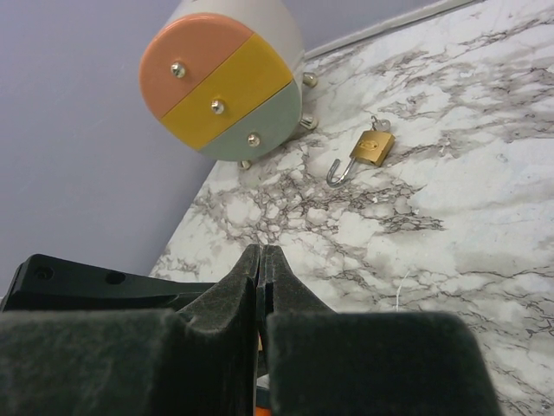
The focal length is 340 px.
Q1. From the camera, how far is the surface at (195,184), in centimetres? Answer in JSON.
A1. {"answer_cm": 78.0}

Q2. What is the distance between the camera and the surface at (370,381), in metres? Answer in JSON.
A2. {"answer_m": 0.031}

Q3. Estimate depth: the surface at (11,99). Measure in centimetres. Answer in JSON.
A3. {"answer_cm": 57.2}

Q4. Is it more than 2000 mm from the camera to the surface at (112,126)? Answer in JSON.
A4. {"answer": false}

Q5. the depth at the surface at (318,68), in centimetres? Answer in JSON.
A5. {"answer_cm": 66.4}

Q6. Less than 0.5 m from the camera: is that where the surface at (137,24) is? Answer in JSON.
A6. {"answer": false}

